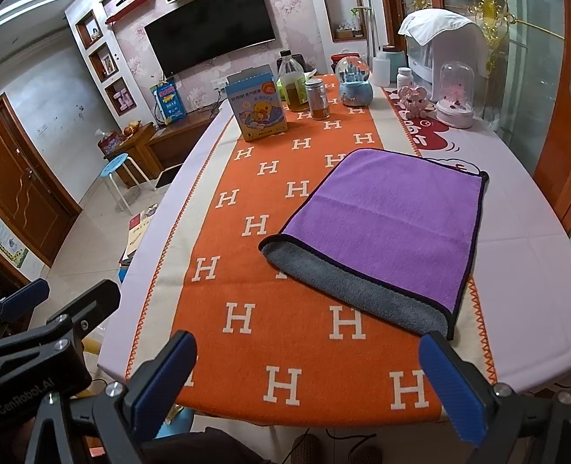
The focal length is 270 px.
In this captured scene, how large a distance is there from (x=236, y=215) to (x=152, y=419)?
44.6 centimetres

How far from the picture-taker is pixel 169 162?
2.469 metres

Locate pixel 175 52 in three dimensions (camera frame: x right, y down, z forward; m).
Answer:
(-1.047, -1.674, 1.886)

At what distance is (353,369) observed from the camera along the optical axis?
10.59 inches

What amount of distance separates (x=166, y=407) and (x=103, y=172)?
2.518 meters

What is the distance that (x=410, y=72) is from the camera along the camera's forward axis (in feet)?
2.038

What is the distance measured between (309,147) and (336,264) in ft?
1.125

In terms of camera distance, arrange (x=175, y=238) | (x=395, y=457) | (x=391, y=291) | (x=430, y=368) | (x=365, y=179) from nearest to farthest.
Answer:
(x=430, y=368)
(x=391, y=291)
(x=365, y=179)
(x=175, y=238)
(x=395, y=457)

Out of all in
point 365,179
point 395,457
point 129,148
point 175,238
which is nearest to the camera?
point 365,179

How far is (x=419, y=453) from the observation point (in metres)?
0.613

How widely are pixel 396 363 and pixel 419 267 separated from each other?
0.136 meters

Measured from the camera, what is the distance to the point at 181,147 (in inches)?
91.81

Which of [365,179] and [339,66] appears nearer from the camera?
[365,179]

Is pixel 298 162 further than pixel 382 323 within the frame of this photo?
Yes

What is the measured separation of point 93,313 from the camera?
0.343 ft

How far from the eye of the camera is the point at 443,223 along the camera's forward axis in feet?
1.189

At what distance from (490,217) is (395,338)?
0.897 feet

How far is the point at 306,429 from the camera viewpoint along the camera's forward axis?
0.795 metres

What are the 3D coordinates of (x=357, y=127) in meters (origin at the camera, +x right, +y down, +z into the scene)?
(0.177, -0.266, 0.617)

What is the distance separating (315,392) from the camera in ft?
0.862

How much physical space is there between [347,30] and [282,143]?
6.032 feet

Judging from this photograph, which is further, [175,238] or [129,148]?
[129,148]

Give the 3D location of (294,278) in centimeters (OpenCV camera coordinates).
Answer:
(1.3, 6.6, 37.6)
